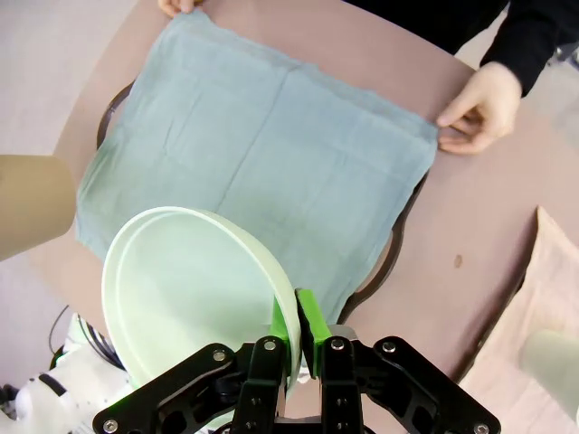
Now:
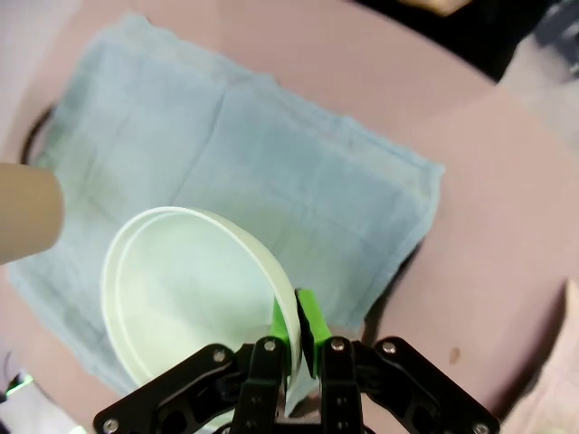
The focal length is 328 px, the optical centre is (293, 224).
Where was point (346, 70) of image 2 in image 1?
[367, 60]
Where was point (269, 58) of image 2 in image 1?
[311, 52]
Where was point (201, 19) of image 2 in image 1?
[254, 21]
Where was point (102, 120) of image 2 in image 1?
[179, 97]
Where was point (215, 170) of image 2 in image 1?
[279, 131]
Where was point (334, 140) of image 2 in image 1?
[364, 108]
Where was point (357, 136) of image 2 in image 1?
[378, 106]
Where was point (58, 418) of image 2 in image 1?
[111, 375]
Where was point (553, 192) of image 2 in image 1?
[520, 142]
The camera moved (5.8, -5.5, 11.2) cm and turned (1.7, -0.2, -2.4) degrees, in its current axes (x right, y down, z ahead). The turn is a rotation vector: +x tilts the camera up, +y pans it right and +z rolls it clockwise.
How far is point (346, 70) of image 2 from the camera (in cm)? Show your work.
Match in image 1: (367, 60)
Lens distortion: too large to triangulate
Estimated depth ~ 27.6 cm
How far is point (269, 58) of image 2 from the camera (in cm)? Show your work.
Match in image 1: (311, 52)
Lens distortion: too large to triangulate
Estimated depth ~ 28.5 cm
